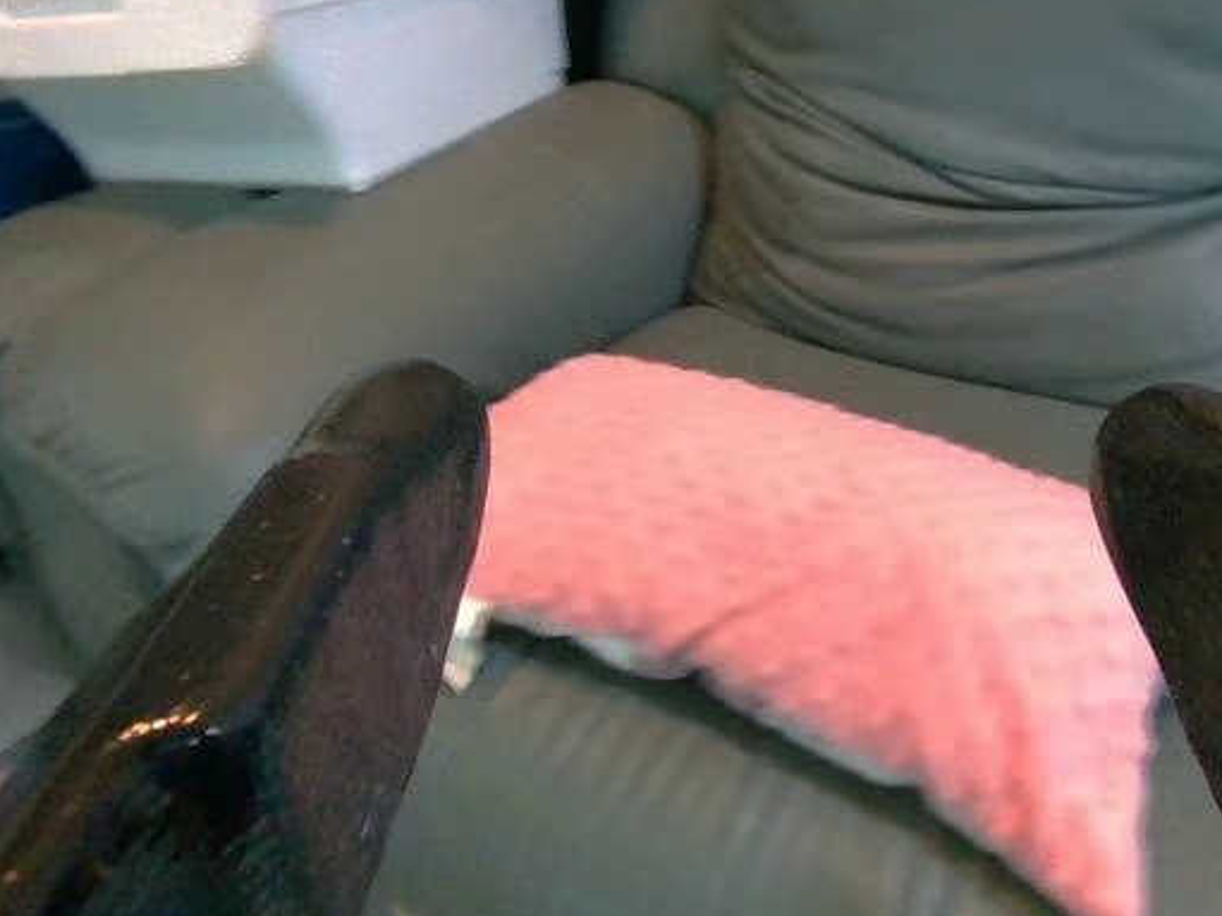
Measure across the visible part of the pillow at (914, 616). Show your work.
Actual span ~ 40.8 cm
Edge pixels: (508, 400), (1150, 742)
Span in the image = sqrt((1150 - 508)**2 + (742 - 400)**2) = 727 px
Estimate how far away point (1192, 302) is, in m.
0.75
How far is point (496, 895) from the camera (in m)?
0.51
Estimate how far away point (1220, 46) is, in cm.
69.5
